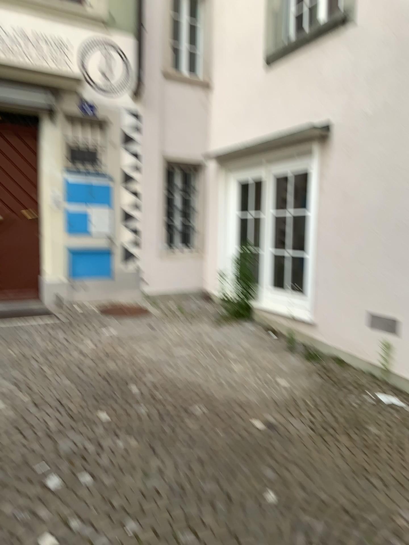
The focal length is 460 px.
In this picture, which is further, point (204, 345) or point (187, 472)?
point (204, 345)

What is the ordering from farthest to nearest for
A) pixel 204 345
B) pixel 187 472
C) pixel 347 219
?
pixel 204 345, pixel 347 219, pixel 187 472

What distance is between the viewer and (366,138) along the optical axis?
4.18m

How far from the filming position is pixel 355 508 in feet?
7.78

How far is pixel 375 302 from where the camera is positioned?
13.6 ft

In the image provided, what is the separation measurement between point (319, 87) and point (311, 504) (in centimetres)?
400

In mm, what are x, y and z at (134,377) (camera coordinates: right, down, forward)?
(-597, 889, 3824)

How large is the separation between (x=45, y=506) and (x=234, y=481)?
3.27ft

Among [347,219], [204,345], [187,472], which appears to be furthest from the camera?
[204,345]

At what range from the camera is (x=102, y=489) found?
94.2 inches

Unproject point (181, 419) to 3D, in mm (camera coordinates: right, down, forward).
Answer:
(-169, 1032, 3166)

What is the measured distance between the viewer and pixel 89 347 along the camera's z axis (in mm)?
4453

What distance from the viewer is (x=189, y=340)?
4.84 meters

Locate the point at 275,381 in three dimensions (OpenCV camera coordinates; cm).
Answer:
(60, 95, 393)

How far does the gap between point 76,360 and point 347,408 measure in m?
2.34

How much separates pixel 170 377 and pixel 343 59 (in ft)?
11.3

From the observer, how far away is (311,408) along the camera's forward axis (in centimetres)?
347

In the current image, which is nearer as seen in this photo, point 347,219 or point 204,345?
point 347,219

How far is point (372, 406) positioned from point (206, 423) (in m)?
1.37

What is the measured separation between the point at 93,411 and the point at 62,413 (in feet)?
0.70

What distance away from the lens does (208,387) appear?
3711 mm

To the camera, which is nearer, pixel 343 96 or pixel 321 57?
pixel 343 96

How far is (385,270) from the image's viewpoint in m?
4.03
